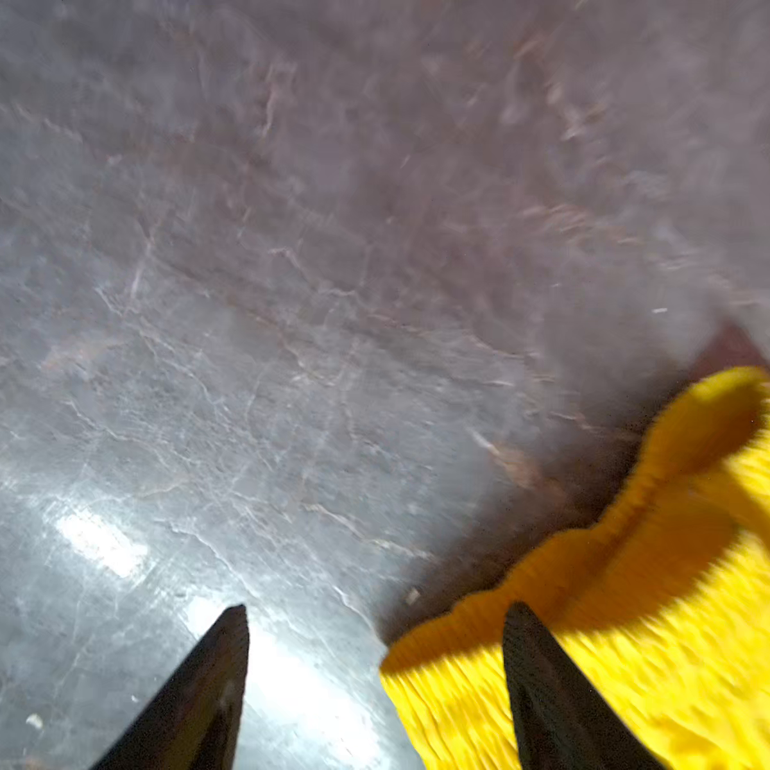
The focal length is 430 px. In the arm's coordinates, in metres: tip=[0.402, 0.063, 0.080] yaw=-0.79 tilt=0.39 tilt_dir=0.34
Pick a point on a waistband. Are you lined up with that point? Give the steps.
Waistband: pixel (631, 533)
Spot straight below the gripper: (338, 500)
Gap right in the image ≈ 0.108 m
Gap up in the image ≈ -0.011 m
Image right, in the arm's axes = (cos(yaw), sin(yaw)) = (cos(-0.79), sin(-0.79)) = (0.704, -0.710)
Image up, in the arm's axes = (-sin(yaw), cos(yaw)) = (0.710, 0.704)
Move = gap right × image right + gap up × image up = 0.108 × (0.704, -0.710) + (-0.011) × (0.710, 0.704) = (0.068, -0.084) m
Goal = tip + move = (0.402, 0.063) + (0.068, -0.084) = (0.470, -0.021) m
Length of the move = √(0.068² + (-0.084)²) = 0.108 m
Lined up (within 0.02 m)? 0.108 ≥ 0.02, so no
